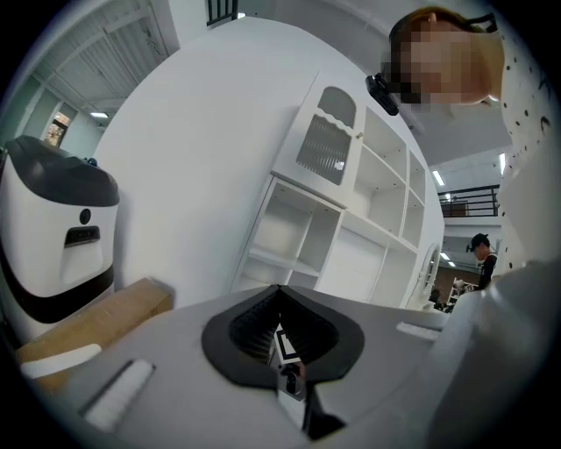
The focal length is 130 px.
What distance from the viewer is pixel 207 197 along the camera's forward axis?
0.570 meters

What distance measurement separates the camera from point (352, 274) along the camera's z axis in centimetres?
74.9

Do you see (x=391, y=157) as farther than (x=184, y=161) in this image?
Yes

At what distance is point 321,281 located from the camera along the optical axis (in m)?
0.695

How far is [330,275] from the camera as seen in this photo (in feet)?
2.325

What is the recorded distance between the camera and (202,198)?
0.566m

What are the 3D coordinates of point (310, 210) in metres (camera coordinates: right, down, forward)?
(0.136, -0.048, 0.573)

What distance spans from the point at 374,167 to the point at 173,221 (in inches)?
40.88

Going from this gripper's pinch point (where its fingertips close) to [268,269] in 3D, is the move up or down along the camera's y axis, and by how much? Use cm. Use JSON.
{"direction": "down", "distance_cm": 18.4}

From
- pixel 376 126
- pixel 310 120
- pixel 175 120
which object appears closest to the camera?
pixel 310 120

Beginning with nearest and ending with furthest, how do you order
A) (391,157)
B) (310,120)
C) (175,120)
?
(310,120), (175,120), (391,157)

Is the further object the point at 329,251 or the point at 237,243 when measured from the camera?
the point at 237,243

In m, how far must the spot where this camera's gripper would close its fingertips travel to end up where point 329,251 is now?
0.367

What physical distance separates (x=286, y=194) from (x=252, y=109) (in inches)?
22.72

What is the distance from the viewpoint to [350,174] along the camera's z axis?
43.4cm

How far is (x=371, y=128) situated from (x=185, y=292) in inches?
54.79

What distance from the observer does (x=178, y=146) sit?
21.10 inches

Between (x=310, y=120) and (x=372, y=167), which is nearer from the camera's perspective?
(x=310, y=120)

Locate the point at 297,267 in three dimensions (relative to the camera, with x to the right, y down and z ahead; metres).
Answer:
(0.057, 0.150, 0.407)

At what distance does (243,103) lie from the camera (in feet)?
1.961

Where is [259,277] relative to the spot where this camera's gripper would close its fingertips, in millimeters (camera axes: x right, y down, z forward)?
(-104, 221, 498)

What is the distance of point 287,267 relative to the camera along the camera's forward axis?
398 millimetres

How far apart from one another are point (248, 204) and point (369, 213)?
74.5 centimetres

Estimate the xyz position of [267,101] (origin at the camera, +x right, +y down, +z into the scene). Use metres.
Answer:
(-0.071, -0.709, 0.624)

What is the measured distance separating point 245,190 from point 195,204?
0.252 metres

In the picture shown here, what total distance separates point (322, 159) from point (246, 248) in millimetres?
376

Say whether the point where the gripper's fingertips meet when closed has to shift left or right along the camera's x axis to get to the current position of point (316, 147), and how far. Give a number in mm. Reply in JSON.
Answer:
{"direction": "right", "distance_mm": 118}
